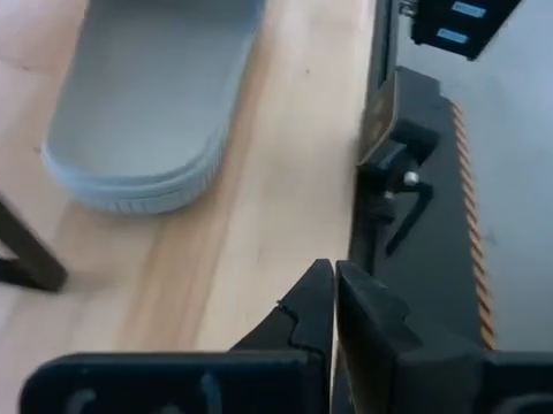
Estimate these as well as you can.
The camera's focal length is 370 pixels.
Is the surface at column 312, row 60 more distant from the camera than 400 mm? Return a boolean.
false

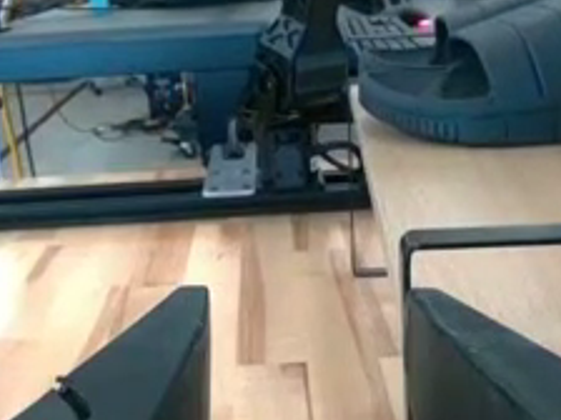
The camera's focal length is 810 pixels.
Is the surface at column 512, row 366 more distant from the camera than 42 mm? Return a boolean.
true

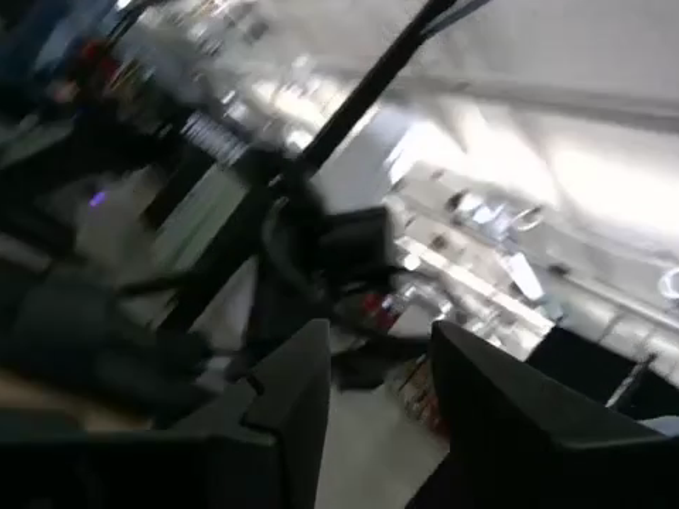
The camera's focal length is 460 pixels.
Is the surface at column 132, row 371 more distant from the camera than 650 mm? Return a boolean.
false

